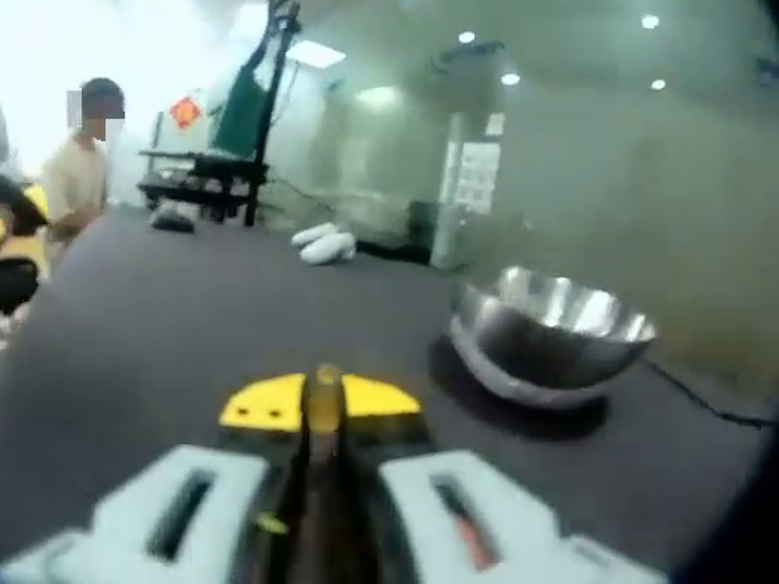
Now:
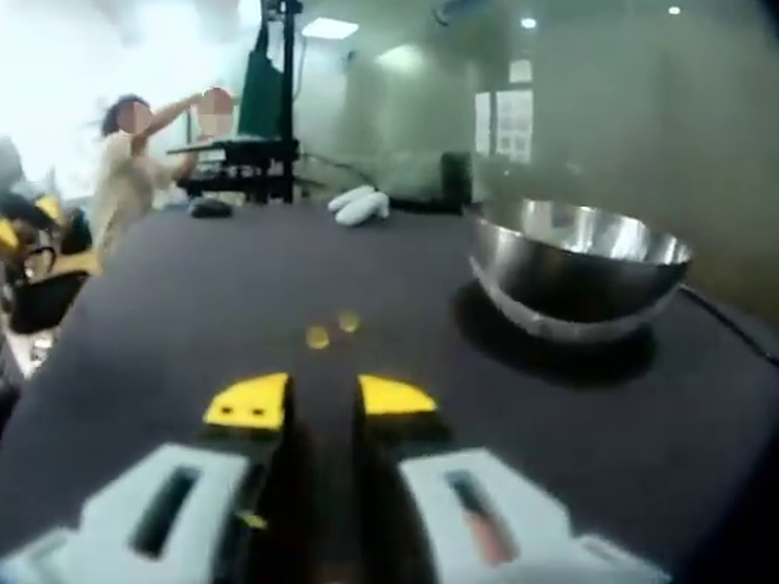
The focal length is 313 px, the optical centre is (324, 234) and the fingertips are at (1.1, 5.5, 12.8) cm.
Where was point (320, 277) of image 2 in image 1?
[291, 316]
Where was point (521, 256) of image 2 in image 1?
[504, 325]
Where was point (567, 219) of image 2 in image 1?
[540, 286]
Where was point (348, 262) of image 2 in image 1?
[318, 303]
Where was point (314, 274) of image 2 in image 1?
[285, 312]
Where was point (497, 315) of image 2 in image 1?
[466, 371]
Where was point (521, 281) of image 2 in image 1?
[502, 348]
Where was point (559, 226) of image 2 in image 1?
[533, 293]
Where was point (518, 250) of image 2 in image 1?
[501, 319]
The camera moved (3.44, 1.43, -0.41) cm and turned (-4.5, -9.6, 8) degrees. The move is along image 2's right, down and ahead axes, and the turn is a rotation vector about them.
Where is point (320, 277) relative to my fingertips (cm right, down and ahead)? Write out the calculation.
Match in image 1: (291, 316)
Lens distortion: small
Corrected for the turn = (291, 316) rotated by (4.5, 9.6, -8) degrees = (353, 290)
Disparity in x = 353 - 320 = 33 px
Pixels from centre = 353 - 324 = 29 px
Depth = (focal length · move right - pixels from centre · move ahead) / disparity = (313 · 3.44 - 29 · (-0.41)) / 33 = (1076.72 - (-11.89)) / 33 = 1088.61 / 33 = 33.0 cm
Right of the camera = (x - centre x) · depth / focal length = (320 - 324) · 33.0 / 313 = -0.4 cm
Down from the camera = (y - centre y) · depth / focal length = (277 - 234) · 33.0 / 313 = 4.5 cm
Offset = (right, down, depth) - fingertips = (-0.4, 4.5, 33.0) - (1.1, 5.5, 12.8) = (-1.5, -1.0, 20.2) cm
Between the fingers? no
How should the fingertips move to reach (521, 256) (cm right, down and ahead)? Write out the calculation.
Match in image 1: (504, 325)
Lens distortion: too large to triangulate
Estimated depth ≈ 15.0 cm
Right of the camera ≈ 10.9 cm
Down from the camera ≈ 1.2 cm
Offset = (right, down, depth) - fingertips = (10.9, 1.2, 15.0) - (1.1, 5.5, 12.8) = (9.8, -4.3, 2.2) cm
Between the fingers? no
